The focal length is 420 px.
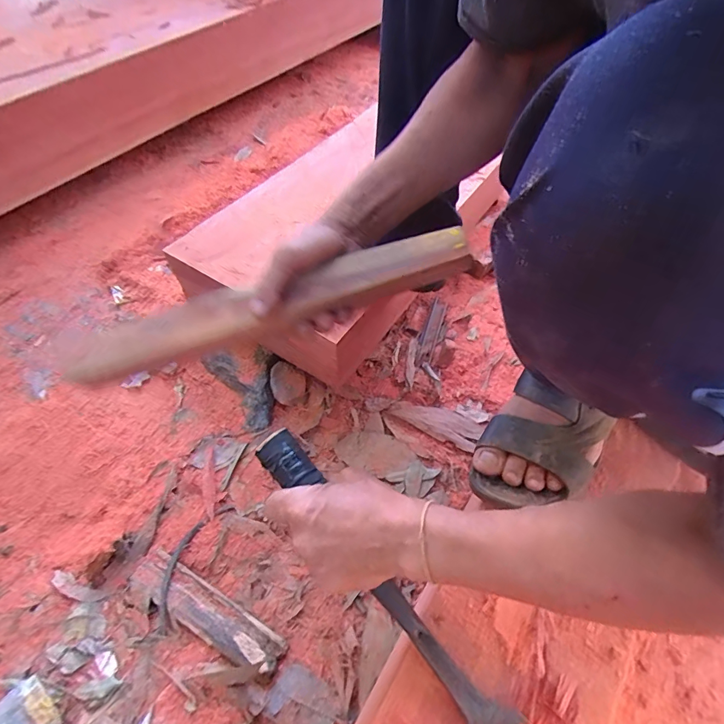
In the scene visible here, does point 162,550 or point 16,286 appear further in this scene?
point 16,286

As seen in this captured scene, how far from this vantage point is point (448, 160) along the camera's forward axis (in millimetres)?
374

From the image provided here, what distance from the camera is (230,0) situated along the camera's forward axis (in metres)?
0.965

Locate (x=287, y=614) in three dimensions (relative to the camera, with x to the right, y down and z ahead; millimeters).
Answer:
(-100, 341, 561)

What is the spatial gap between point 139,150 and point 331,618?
102.9 centimetres

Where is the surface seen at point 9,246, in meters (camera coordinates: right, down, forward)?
(-0.672, -0.220, 0.791)

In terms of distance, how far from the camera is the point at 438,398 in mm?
737

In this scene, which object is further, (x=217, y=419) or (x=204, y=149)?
(x=204, y=149)

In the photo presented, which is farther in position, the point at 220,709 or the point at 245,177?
the point at 245,177

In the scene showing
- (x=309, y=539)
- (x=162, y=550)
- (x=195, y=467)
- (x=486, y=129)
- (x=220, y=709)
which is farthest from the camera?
(x=195, y=467)

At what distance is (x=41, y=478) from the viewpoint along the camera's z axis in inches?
23.94

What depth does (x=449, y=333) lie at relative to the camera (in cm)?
80.0

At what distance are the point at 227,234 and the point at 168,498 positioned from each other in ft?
1.401

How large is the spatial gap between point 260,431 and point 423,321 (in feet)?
1.222

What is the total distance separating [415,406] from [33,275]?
0.749 meters

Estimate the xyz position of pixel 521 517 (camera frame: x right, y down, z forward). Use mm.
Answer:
(109, 107, 285)

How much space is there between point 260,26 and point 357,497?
119.4cm

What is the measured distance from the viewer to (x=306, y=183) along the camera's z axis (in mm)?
778

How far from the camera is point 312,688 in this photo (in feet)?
1.648

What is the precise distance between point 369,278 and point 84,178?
0.829m

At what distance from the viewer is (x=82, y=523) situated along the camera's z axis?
59.8cm

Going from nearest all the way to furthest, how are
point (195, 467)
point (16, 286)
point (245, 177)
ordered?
point (195, 467) < point (16, 286) < point (245, 177)

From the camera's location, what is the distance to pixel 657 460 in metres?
0.442
